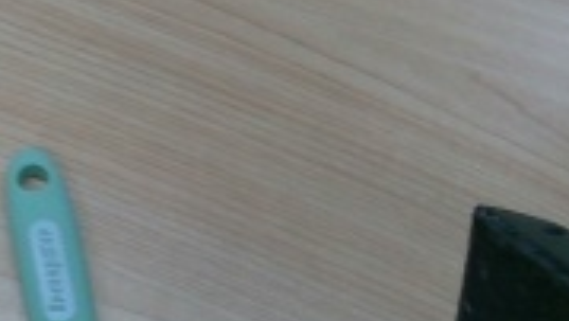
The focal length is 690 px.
> what depth is point column 529, row 198 at
Answer in centimetres. A rough figure will do. Format: JSON
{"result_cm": 19}
> Length of the straight line joining point column 529, row 198 and point column 208, row 84? Answer in centimetres. A rough figure will do. Format: JSON
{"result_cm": 9}
> Measure the straight-line distance from point column 424, row 239 to point column 491, row 160. Answer in centimetres. A rough figure will do. Format: JSON
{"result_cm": 3}
> Please tell me the depth of point column 424, row 239 as seen from the camera. Answer in centimetres. A rough figure will do. Format: JSON
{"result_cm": 18}
